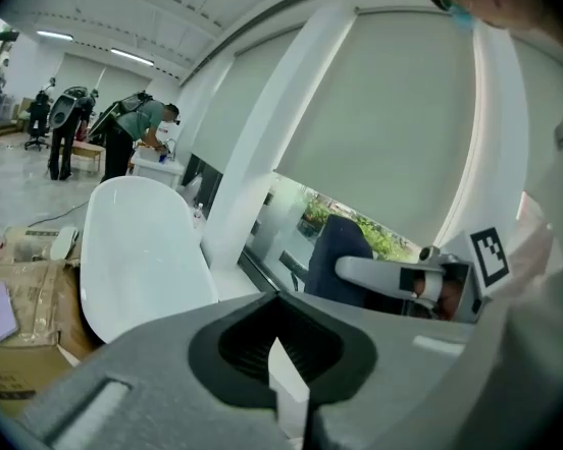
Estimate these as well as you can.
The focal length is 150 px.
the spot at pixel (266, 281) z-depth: 99.3 centimeters
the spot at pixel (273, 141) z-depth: 73.3 centimeters
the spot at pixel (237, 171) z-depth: 77.0 centimeters
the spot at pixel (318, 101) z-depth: 69.4 centimeters
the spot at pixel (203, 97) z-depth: 165.1 centimeters
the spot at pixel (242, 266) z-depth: 110.5 centimeters
